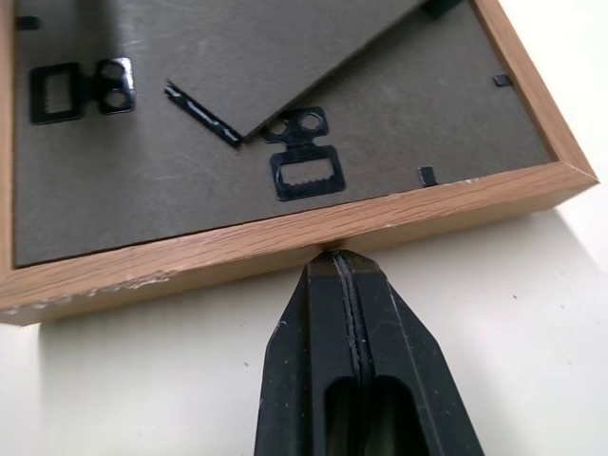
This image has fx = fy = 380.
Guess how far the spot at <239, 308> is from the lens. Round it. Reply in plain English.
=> It's roughly 11 centimetres from the lens.
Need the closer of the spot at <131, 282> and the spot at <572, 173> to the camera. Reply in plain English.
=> The spot at <131, 282> is closer to the camera.
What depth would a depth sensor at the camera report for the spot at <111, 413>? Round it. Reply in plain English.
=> Looks like 10 centimetres.
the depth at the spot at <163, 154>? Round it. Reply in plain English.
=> The camera is 10 centimetres from the spot at <163, 154>.
